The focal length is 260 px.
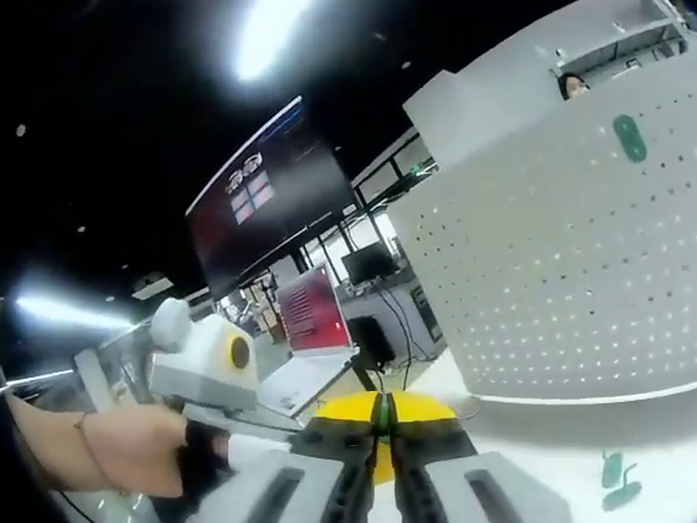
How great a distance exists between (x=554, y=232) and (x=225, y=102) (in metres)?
2.40

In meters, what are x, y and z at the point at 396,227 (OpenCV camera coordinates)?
(0.072, -0.051, 0.387)

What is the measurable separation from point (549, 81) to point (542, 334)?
8.863ft

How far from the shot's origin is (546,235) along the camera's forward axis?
21.2 centimetres

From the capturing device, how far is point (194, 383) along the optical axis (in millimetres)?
119

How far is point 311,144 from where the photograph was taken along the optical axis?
1.842 ft

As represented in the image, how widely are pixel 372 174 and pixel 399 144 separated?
82.3 centimetres

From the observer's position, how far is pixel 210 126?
6.305 feet

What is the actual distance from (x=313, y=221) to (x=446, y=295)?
1.155ft

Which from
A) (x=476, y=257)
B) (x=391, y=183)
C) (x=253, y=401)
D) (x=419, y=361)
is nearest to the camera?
(x=253, y=401)

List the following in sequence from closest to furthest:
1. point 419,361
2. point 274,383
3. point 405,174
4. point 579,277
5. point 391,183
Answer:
point 579,277
point 274,383
point 419,361
point 405,174
point 391,183

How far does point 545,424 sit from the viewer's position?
224 millimetres

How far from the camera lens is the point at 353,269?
297.7cm

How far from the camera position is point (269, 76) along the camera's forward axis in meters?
1.66

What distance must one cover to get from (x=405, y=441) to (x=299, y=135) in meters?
0.64

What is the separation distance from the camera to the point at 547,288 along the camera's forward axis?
8.93 inches

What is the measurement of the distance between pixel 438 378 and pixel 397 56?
256.4cm

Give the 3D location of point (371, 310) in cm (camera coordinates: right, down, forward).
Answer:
(24.0, 51.9, 267.3)

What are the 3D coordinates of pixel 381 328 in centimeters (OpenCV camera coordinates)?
(34.1, 70.3, 264.9)

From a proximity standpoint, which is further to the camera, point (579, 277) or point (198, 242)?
point (198, 242)

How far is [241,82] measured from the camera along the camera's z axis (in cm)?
159.0

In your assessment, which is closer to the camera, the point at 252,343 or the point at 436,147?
the point at 252,343

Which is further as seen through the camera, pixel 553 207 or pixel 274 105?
pixel 274 105
